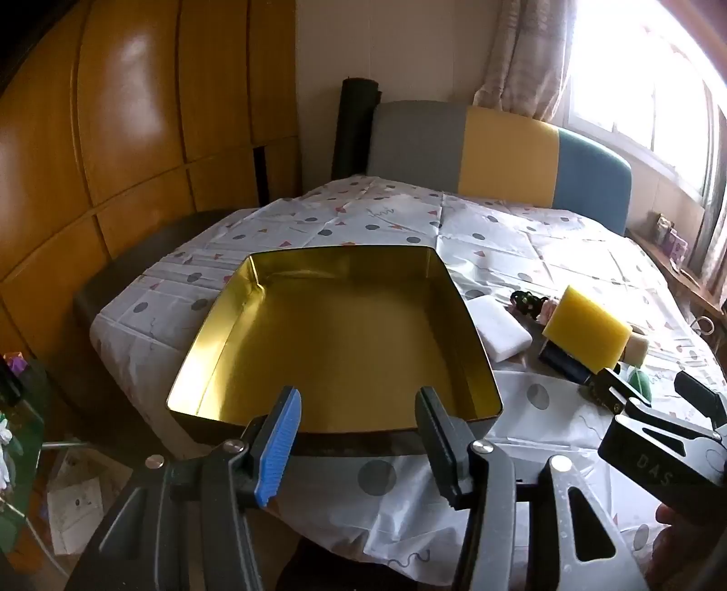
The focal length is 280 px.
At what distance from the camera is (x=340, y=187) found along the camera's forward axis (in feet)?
2.828

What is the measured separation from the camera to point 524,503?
165 millimetres

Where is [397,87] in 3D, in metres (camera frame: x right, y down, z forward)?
(0.189, -1.075, 0.969)

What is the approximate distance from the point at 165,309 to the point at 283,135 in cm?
121.6

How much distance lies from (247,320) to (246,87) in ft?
3.742

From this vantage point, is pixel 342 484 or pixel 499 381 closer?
pixel 342 484

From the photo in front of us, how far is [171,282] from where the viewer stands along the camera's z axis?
43.6 cm

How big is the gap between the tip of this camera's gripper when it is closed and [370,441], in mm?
77

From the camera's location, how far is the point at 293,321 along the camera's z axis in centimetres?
34.9

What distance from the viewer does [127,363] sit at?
290mm

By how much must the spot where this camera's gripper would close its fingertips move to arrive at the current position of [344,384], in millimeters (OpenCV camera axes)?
(-13, 33, 144)

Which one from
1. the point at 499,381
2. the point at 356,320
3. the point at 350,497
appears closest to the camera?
the point at 350,497

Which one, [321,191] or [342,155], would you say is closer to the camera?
[321,191]

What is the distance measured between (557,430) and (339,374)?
238 millimetres

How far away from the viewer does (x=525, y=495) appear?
61 millimetres

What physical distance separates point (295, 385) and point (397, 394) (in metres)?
0.103

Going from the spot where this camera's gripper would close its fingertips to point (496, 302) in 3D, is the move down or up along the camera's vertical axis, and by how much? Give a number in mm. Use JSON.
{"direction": "up", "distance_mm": 54}

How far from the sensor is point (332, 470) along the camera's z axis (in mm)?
205

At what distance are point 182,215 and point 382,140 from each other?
0.821 meters

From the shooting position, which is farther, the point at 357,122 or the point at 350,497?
the point at 357,122

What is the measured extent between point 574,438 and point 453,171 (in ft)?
3.243

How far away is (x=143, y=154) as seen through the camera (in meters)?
0.565

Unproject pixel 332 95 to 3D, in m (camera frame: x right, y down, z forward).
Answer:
(-0.129, -1.141, 1.105)

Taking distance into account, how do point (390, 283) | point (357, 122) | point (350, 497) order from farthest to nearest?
point (357, 122) > point (390, 283) > point (350, 497)

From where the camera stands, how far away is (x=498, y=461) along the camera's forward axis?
6.6cm

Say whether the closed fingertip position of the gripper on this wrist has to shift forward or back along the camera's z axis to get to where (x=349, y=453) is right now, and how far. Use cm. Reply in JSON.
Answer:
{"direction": "forward", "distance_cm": 7.3}

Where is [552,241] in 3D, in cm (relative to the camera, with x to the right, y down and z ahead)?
(50.8, -19.6, 58.0)
